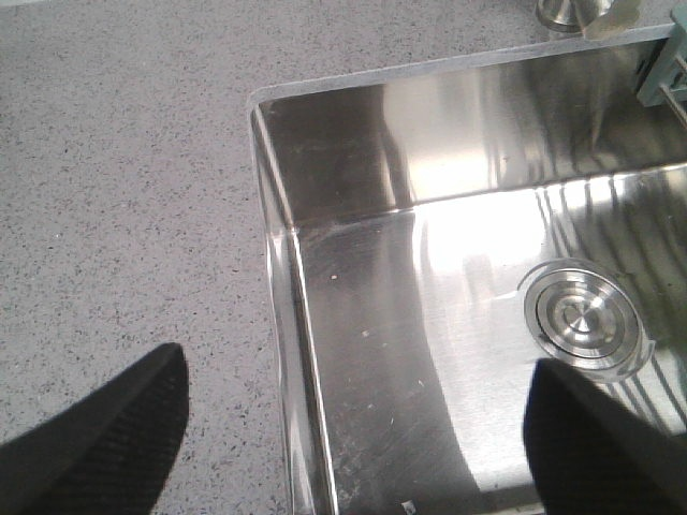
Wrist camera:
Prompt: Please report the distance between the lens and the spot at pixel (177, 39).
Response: Roughly 18.9 in.

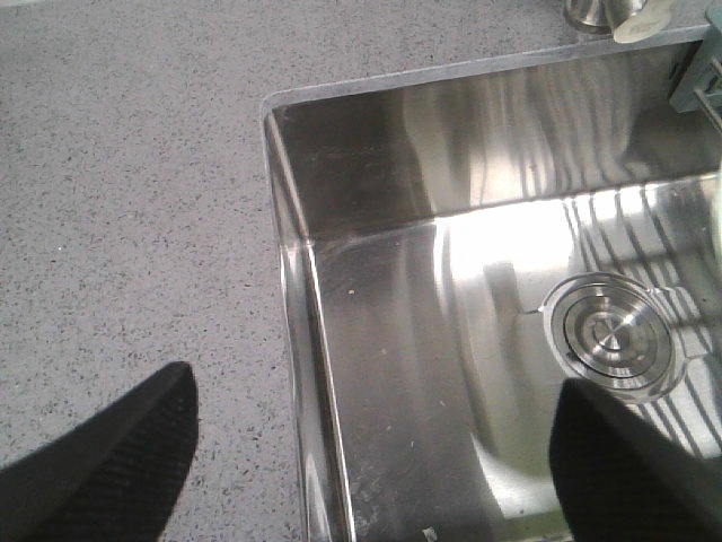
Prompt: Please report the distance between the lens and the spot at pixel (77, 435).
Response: Roughly 3.2 in.

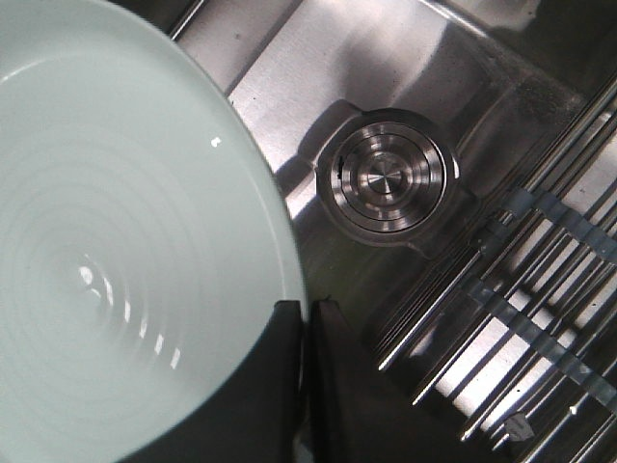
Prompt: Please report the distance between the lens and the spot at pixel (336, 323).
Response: Roughly 4.0 in.

